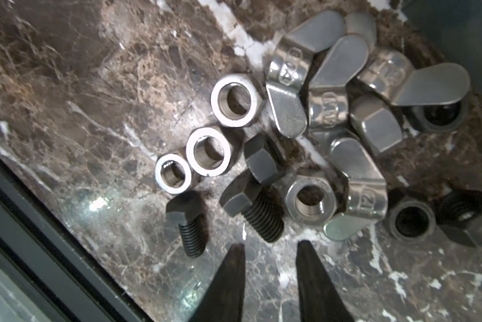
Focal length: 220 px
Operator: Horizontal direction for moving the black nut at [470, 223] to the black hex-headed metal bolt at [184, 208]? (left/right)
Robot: left
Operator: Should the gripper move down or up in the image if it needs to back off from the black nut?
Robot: down
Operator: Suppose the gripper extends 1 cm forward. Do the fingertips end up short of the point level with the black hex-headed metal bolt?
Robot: yes
